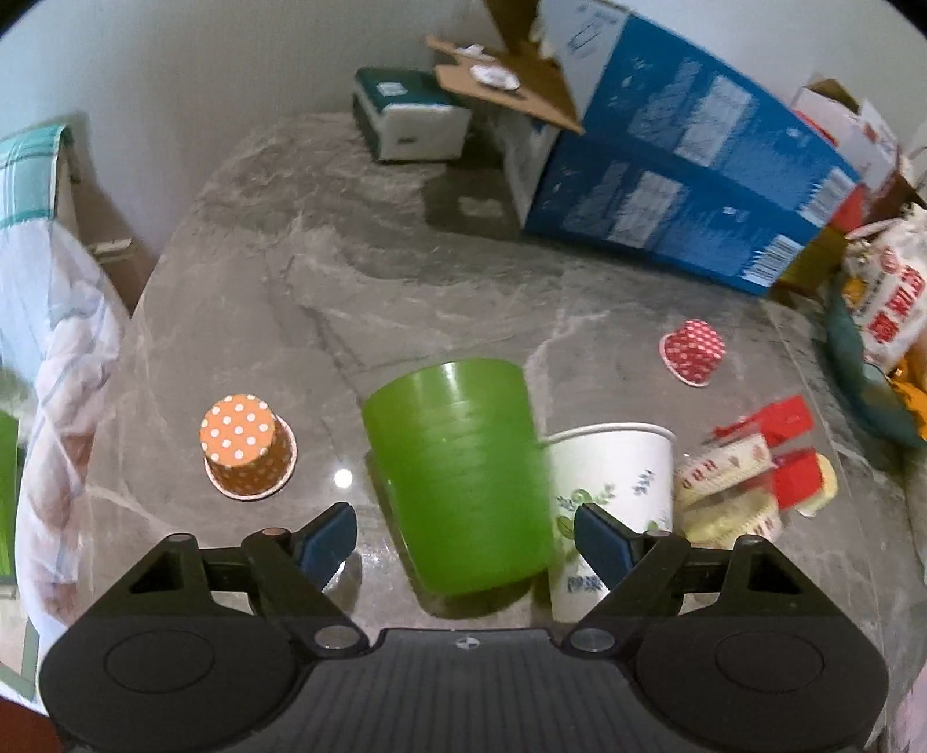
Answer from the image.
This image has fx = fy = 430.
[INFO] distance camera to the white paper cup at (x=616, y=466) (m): 0.160
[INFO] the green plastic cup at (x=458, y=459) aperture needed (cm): 6.2
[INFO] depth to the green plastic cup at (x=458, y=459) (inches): 5.9
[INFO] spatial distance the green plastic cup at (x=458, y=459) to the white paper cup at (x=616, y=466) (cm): 6.2
